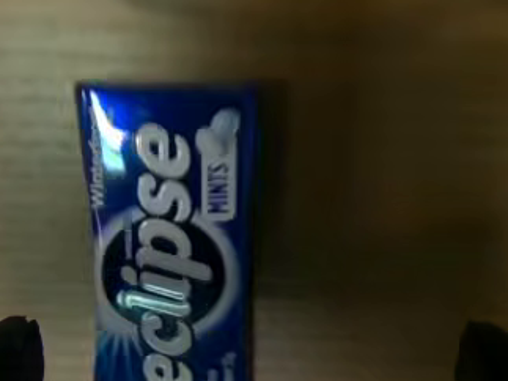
Operator: Is the mint pack @ (173, 270) less than 10 millimetres from the gripper's fingertips?
Robot: No.
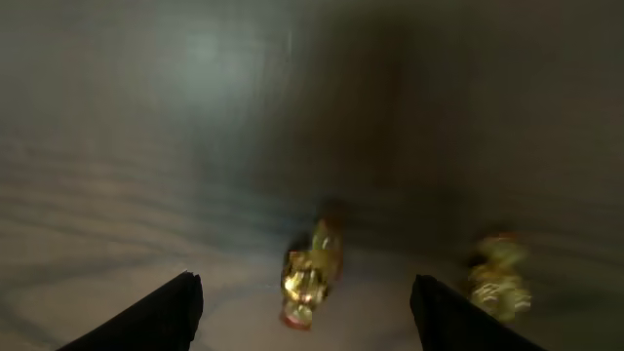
Operator: Is the gold candy @ (310, 271) less than 20 millimetres from the gripper's fingertips?
Robot: No.
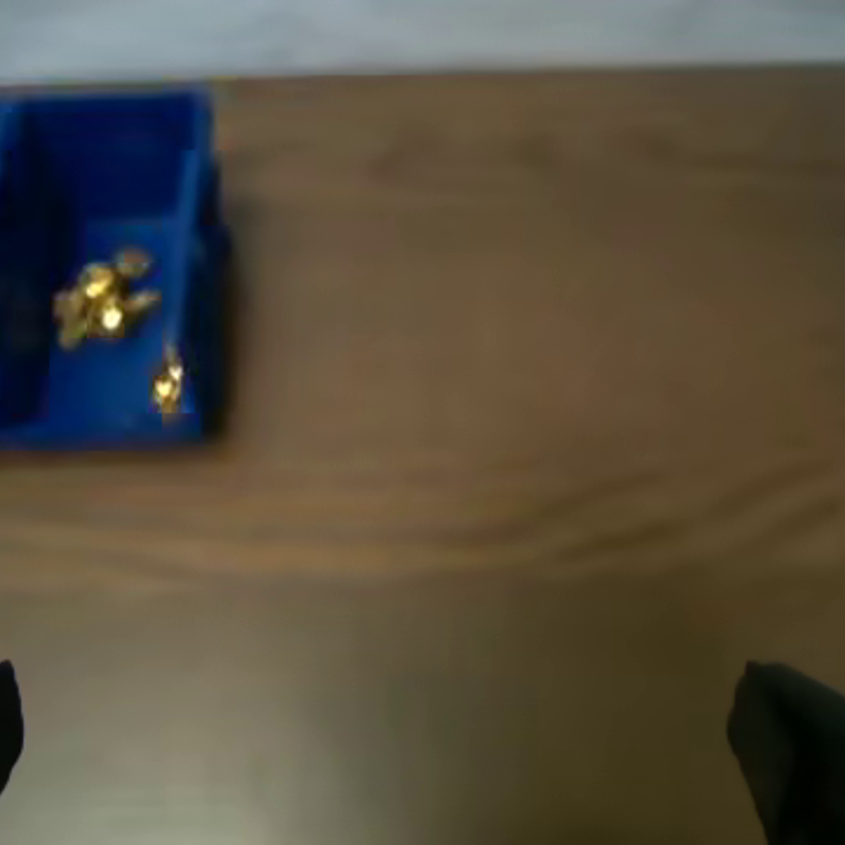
Operator: Is the gold candies less than 100 millimetres from the gripper's fingertips?
Robot: No.
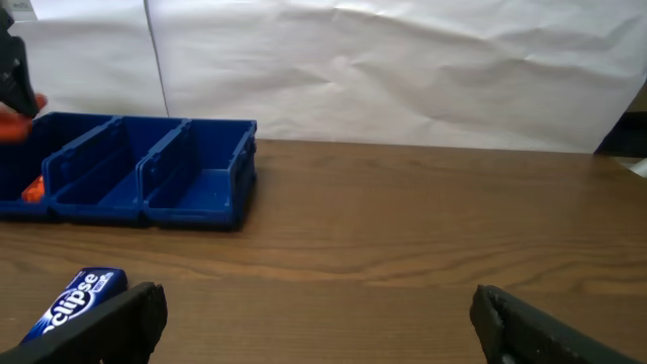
Operator: Is the tray @ (197, 166) less than 200 millimetres from the gripper's fingertips?
Robot: No.
